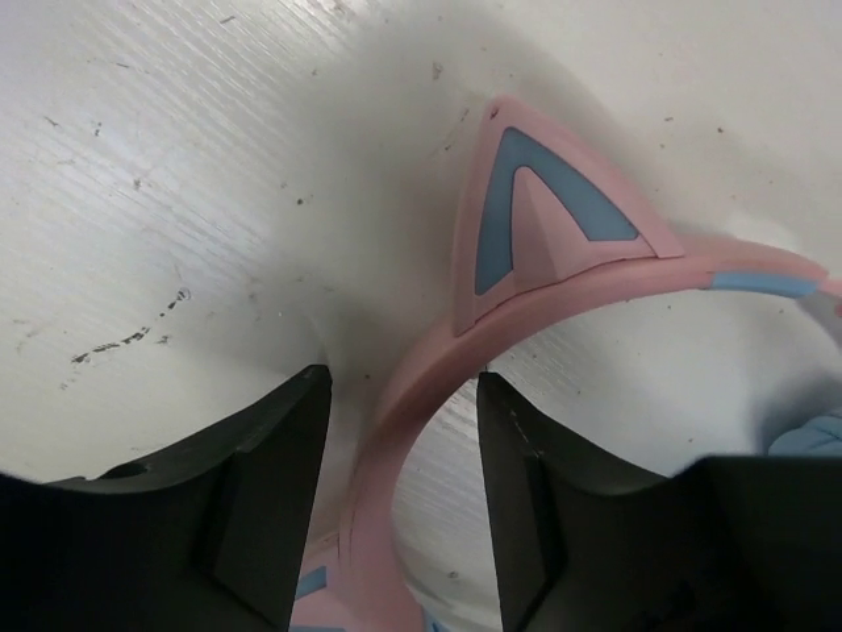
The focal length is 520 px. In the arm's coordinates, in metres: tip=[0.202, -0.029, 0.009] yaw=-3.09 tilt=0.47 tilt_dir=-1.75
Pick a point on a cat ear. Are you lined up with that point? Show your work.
Cat ear: at (547, 211)
Spot straight below the gripper: (400, 378)
Offset right in the picture ≈ 0.030 m
Offset up in the picture ≈ 0.054 m
Picture right, in the arm's axes = (cos(yaw), sin(yaw)) = (cos(-3.09), sin(-3.09)) = (-0.999, -0.052)
Picture up, in the arm's axes = (-sin(yaw), cos(yaw)) = (0.052, -0.999)
Move = offset right × picture right + offset up × picture up = 0.030 × (-0.999, -0.052) + 0.054 × (0.052, -0.999) = (-0.027, -0.056) m
New position = tip + move = (0.202, -0.029) + (-0.027, -0.056) = (0.175, -0.085) m
Length of the move = √((-0.027)² + (-0.056)²) = 0.062 m
Lined up (within 0.02 m)? 0.062 ≥ 0.02, so no
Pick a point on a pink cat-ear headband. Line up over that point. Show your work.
Pink cat-ear headband: at (559, 240)
Spot straight below the gripper: (400, 378)
Offset right in the picture ≈ 0.032 m
Offset up in the picture ≈ 0.047 m
Picture right, in the arm's axes = (cos(yaw), sin(yaw)) = (cos(-3.09), sin(-3.09)) = (-0.999, -0.052)
Picture up, in the arm's axes = (-sin(yaw), cos(yaw)) = (0.052, -0.999)
Move = offset right × picture right + offset up × picture up = 0.032 × (-0.999, -0.052) + 0.047 × (0.052, -0.999) = (-0.030, -0.049) m
New position = tip + move = (0.202, -0.029) + (-0.030, -0.049) = (0.172, -0.078) m
Length of the move = √((-0.030)² + (-0.049)²) = 0.057 m
Already lined up (within 0.02 m)? 0.057 ≥ 0.02, so no
